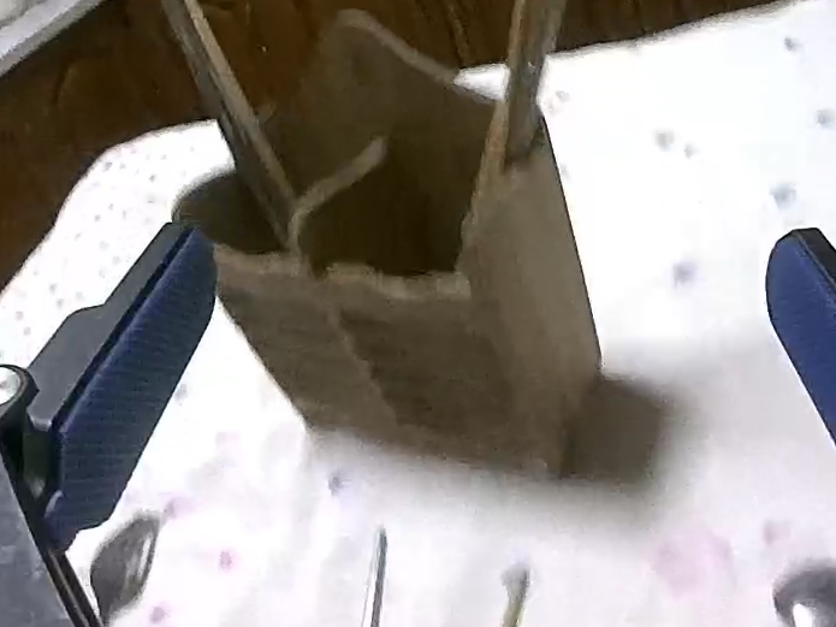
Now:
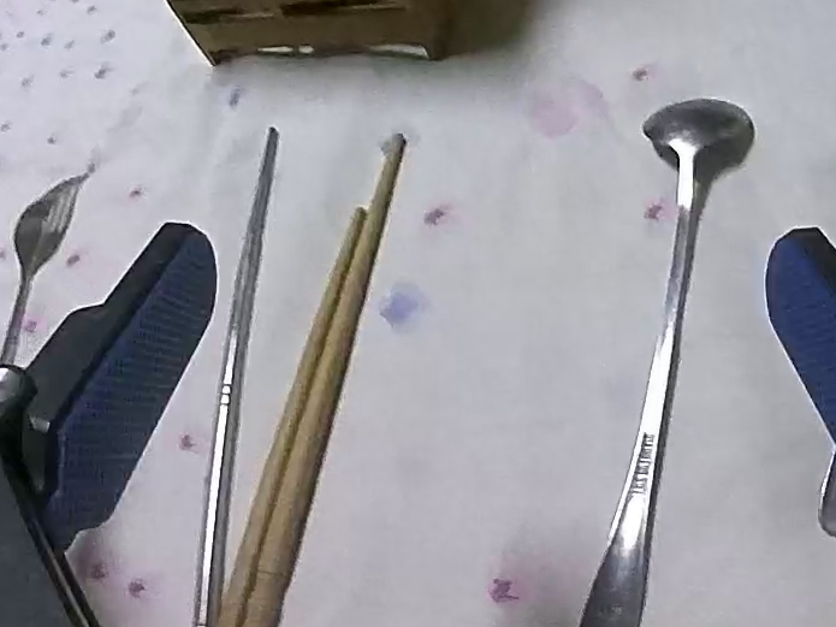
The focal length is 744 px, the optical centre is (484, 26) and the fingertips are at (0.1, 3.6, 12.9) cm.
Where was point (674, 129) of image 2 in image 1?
[802, 602]
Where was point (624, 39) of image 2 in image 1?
[754, 486]
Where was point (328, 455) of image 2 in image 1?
out of view
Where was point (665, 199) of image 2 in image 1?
out of view
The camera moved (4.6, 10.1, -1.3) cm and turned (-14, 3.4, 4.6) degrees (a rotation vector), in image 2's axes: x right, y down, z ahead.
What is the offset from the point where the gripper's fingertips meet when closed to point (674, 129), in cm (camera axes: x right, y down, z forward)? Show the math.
Same point in image 1: (802, 602)
Lens distortion: too large to triangulate
Depth by eye ≈ 23.8 cm
Right of the camera ≈ 6.2 cm
Down from the camera ≈ 3.4 cm
From the fingertips = (right, down, depth) - fingertips = (6.2, 3.4, 23.8) - (0.1, 3.6, 12.9) = (6.1, -0.2, 10.9) cm
Would closing now pinch that exact spot? no
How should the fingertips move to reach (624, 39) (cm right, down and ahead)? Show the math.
Same point in image 1: (754, 486)
Lens distortion: too large to triangulate
Depth by eye ≈ 28.2 cm
Right of the camera = (x - centre x) × depth / focal length = (624 - 484) × 28.2 / 744 = 5.3 cm
Down from the camera = (y - centre y) × depth / focal length = (39 - 26) × 28.2 / 744 = 0.5 cm
From the fingertips = (right, down, depth) - fingertips = (5.3, 0.5, 28.2) - (0.1, 3.6, 12.9) = (5.2, -3.1, 15.3) cm
Would closing now pinch that exact spot? no
